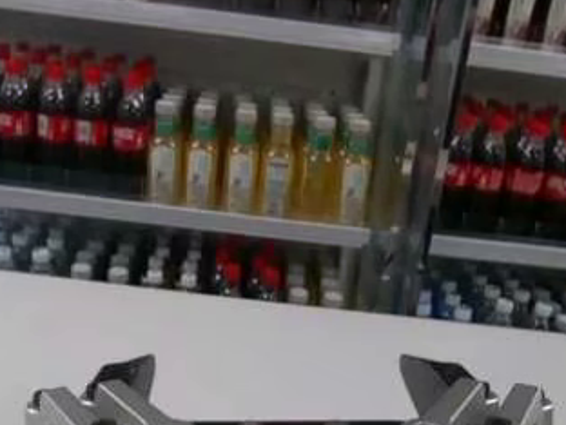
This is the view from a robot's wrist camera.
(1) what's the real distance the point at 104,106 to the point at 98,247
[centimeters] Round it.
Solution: Somewhere around 33 cm.
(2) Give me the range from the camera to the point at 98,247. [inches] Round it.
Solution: That's 50 in.
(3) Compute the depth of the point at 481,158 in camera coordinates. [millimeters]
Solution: It's 1159 mm away.
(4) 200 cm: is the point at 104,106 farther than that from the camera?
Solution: no
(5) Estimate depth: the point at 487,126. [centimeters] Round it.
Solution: Maybe 117 cm.
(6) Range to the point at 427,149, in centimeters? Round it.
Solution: It's roughly 101 cm from the lens.
